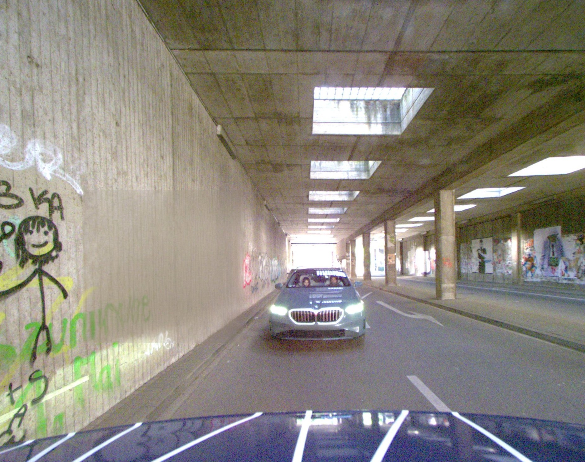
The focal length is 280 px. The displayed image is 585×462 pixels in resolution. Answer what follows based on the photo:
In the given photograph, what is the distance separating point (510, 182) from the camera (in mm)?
11550

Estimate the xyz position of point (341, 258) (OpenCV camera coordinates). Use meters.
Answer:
(7.01, 3.99, 39.28)

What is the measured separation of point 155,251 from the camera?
410 centimetres

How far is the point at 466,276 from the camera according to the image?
893 inches

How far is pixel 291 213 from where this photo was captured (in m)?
18.2

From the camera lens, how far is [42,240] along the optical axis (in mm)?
2436

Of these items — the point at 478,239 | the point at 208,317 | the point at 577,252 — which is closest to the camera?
the point at 208,317

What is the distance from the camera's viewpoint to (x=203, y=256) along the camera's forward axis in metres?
6.00

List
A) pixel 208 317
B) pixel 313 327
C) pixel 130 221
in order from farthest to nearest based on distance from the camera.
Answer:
pixel 208 317 → pixel 313 327 → pixel 130 221

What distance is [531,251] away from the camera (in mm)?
16034

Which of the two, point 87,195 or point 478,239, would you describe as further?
point 478,239

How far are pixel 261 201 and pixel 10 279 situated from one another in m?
12.2

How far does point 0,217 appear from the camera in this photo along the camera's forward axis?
2153 mm

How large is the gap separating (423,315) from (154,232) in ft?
25.5

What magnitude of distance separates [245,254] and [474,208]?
1483 centimetres

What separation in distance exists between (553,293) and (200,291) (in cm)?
1637

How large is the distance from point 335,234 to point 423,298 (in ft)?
64.9

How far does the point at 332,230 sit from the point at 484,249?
12.5 m

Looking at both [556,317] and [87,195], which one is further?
[556,317]

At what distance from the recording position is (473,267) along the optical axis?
2174 centimetres

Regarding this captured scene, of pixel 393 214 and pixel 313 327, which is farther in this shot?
pixel 393 214

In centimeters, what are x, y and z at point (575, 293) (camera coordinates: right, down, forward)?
(1346, 292, 1242)

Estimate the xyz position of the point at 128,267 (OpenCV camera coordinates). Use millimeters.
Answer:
(-1968, 453, 3512)
